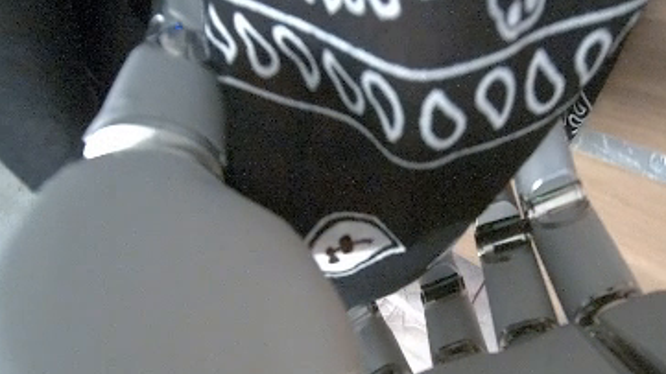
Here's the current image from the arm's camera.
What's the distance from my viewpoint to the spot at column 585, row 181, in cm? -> That's 24 cm.
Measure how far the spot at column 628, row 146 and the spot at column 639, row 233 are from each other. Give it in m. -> I get 0.07 m.
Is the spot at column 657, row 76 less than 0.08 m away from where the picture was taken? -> Nope.
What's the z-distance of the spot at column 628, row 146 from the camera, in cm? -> Approximately 20 cm.
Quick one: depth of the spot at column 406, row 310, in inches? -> Estimated at 20 in.
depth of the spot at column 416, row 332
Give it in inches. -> That's 19 in.
